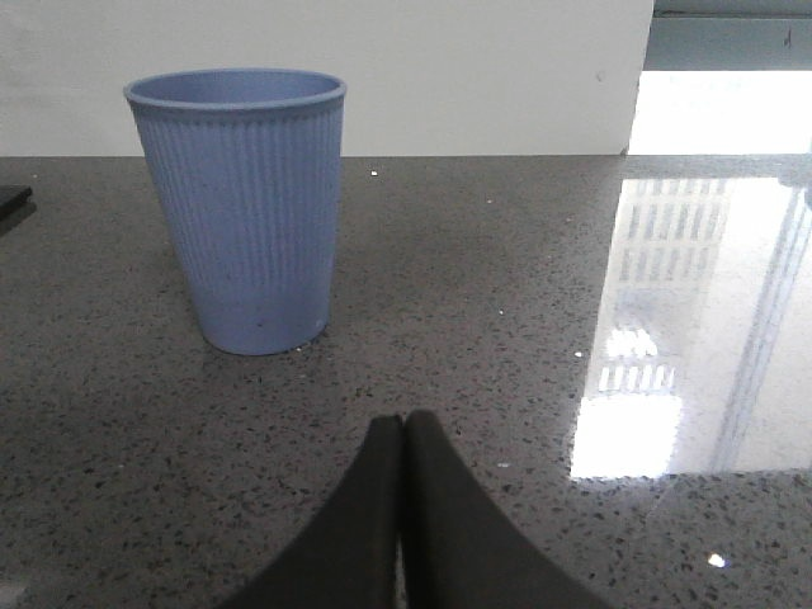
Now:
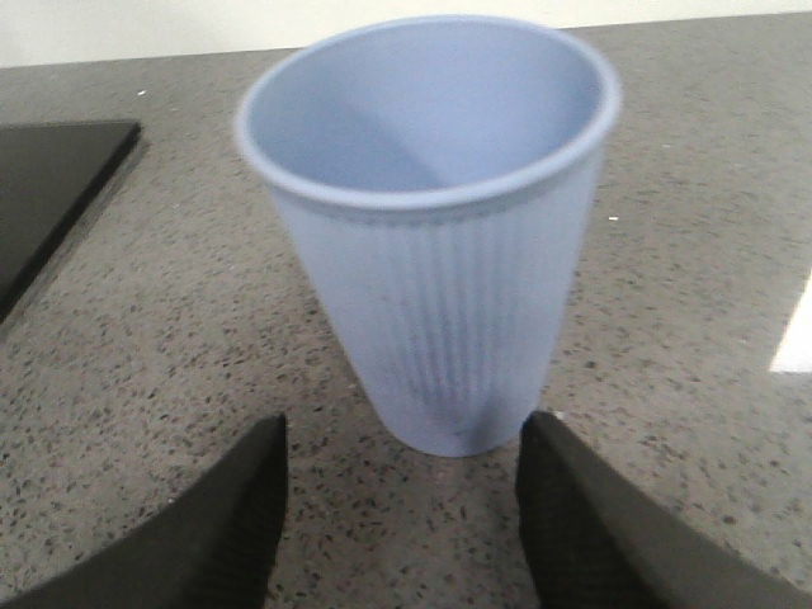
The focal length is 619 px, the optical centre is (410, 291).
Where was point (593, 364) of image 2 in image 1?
[366, 311]
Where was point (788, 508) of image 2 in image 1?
[472, 366]
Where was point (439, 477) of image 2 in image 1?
[246, 365]
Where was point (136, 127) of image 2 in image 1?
[28, 190]
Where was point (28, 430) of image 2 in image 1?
out of view
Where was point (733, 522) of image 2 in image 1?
[438, 373]
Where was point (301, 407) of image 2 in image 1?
[145, 337]
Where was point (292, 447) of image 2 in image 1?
[135, 356]
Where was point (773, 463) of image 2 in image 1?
[469, 349]
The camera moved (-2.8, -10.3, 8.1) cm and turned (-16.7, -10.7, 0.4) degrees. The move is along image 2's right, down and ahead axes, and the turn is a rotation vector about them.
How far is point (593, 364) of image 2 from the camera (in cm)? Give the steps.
Same point in image 1: (366, 311)
Lens distortion: small
With the camera's turn undone = (366, 311) rotated by (16.7, 10.7, -0.4) degrees = (483, 126)
Shift in y = 126 − 364 = -238 px
Pixels from centre = 126 − 291 = -165 px
Depth = (focal length × move down − pixels from centre × move ahead) ÷ shift = (619 × (-10.3) − (-165) × 8.1) ÷ (-238) = (-6375.7 − (-1336.5)) ÷ (-238) = -5039.2 ÷ (-238) = 21.2 cm
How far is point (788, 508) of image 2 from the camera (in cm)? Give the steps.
Same point in image 1: (472, 366)
Lens distortion: small
With the camera's turn undone = (472, 366) rotated by (16.7, 10.7, -0.4) degrees = (594, 182)
Shift in y = 182 − 508 = -326 px
Pixels from centre = 182 − 291 = -109 px
Depth = (focal length × move down − pixels from centre × move ahead) ÷ shift = (619 × (-10.3) − (-109) × 8.1) ÷ (-326) = (-6375.7 − (-882.9)) ÷ (-326) = -5492.8 ÷ (-326) = 16.8 cm
